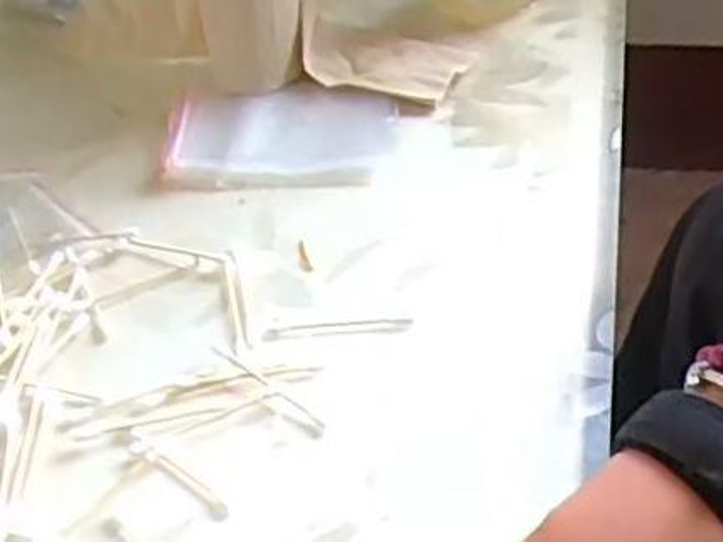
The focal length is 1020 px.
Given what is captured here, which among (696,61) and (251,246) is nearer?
(251,246)

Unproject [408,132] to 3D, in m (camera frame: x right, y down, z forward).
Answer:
(0.025, -0.073, 0.541)

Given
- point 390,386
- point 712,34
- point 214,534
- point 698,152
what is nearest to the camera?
point 214,534

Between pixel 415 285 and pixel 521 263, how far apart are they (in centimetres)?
5.3

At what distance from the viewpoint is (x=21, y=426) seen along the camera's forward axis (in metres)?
0.437

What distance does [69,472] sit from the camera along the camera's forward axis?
1.383 feet

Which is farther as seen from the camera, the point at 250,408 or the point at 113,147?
the point at 113,147

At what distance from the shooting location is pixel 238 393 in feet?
1.444

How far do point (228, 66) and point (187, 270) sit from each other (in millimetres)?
136

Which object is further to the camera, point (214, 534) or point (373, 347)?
point (373, 347)

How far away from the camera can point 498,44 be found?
0.578m

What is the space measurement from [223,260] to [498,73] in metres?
0.191

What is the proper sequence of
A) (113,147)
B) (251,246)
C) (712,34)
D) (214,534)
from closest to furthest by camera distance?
(214,534) → (251,246) → (113,147) → (712,34)

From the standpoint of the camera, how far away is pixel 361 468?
41.0 cm

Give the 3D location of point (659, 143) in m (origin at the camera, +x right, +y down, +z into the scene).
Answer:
(0.272, -0.116, 0.937)

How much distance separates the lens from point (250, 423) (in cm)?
43.2

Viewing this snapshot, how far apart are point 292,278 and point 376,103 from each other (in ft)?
0.412

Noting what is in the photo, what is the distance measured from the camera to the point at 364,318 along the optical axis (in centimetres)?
46.2

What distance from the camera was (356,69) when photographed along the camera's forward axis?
1.901 feet

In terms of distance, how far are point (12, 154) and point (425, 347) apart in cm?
26.9

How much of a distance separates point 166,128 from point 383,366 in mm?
208

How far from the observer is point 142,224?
1.675 feet

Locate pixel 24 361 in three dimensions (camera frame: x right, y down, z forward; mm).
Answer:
(-154, 41, 465)
